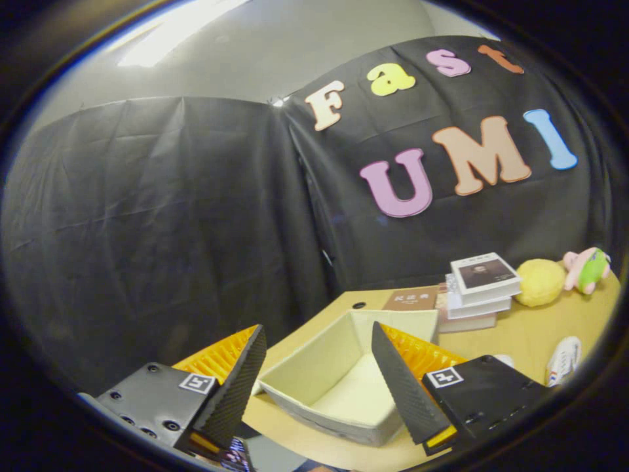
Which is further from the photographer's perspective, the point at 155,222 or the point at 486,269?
the point at 155,222

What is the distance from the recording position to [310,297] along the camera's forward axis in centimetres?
107.6

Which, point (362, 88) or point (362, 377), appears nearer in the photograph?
point (362, 377)

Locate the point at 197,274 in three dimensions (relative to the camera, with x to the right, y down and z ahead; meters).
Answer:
(-0.438, 0.159, 0.709)

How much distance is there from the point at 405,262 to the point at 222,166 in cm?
104.4

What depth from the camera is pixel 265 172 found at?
3.508ft

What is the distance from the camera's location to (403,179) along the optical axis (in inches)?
37.79

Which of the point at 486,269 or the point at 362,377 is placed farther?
the point at 486,269

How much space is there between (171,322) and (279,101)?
5.692 feet

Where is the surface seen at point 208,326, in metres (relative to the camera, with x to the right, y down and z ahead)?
(-0.406, 0.387, 0.673)

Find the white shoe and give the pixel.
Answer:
(563, 361)

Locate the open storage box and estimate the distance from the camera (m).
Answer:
[347, 381], 0.363 m

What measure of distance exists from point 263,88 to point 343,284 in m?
1.69

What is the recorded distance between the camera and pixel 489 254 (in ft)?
1.92

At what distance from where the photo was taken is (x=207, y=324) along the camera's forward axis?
676mm

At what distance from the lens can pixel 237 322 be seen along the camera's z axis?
0.77m

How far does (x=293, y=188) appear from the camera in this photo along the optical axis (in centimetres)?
117.4

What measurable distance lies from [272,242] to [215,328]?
20.40 inches

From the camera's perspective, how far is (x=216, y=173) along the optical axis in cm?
85.2
